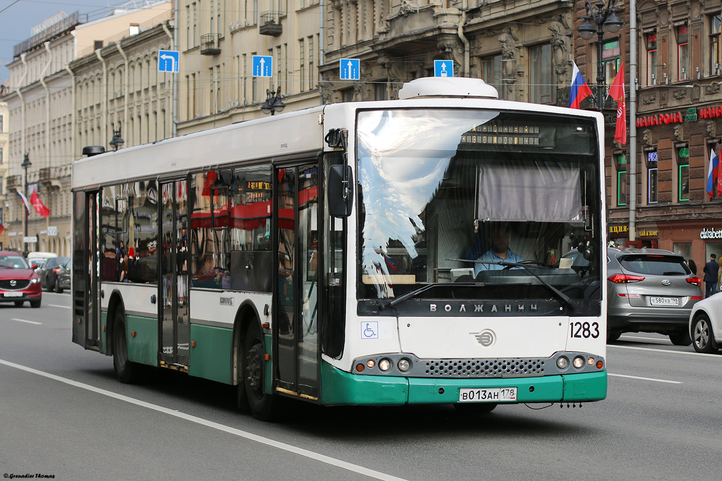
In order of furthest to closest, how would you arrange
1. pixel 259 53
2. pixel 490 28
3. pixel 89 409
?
pixel 259 53 → pixel 490 28 → pixel 89 409

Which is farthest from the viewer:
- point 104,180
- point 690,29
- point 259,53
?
point 259,53

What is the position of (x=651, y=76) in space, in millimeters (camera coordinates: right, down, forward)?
(9079, -5146, 39219)

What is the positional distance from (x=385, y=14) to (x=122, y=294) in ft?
128

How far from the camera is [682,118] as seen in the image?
125ft

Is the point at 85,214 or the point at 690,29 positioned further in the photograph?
the point at 690,29

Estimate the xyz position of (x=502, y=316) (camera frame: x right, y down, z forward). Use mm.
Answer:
(1121, 599, 9906)

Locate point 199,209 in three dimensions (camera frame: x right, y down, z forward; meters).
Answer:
(-1.65, -0.32, 12.77)

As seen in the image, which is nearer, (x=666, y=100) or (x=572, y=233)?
(x=572, y=233)

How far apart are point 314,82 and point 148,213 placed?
45.1 m

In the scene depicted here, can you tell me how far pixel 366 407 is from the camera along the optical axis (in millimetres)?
12648

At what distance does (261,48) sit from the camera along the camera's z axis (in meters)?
63.6

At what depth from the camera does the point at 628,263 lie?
872 inches

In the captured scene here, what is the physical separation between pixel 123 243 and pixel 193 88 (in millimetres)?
57687

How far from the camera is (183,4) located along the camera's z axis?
244ft

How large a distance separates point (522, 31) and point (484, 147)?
1377 inches

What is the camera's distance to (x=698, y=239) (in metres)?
37.2

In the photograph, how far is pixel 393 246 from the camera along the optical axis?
9.68m

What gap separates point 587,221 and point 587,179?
0.34 m

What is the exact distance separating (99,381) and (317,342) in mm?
6130

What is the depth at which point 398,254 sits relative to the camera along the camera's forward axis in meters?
9.66

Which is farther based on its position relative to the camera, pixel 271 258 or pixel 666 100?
pixel 666 100

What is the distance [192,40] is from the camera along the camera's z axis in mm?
72312
